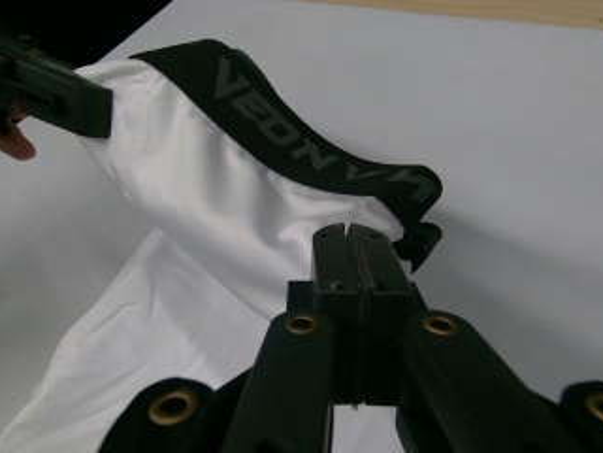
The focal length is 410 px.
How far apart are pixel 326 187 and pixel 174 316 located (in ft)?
0.500

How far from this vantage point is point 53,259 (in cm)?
33.1

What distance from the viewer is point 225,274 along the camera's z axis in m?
0.152

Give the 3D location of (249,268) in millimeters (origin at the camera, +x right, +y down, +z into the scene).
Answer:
(-17, 14, 138)

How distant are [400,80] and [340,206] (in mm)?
219

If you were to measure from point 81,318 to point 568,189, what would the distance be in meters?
0.303

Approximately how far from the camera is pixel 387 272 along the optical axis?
81mm

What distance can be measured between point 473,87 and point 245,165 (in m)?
0.201

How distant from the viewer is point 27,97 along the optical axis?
7.02 inches

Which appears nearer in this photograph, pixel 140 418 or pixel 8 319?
pixel 140 418

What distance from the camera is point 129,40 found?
1.877 feet

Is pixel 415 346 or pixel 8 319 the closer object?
pixel 415 346

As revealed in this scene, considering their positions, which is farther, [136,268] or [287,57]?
[287,57]

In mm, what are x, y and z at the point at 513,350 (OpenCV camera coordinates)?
(92, 54, 177)

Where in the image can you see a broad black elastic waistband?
[321,142]

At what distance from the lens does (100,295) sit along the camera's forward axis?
28.1 centimetres

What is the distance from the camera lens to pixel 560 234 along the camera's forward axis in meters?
0.199

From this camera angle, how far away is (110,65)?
18.1cm
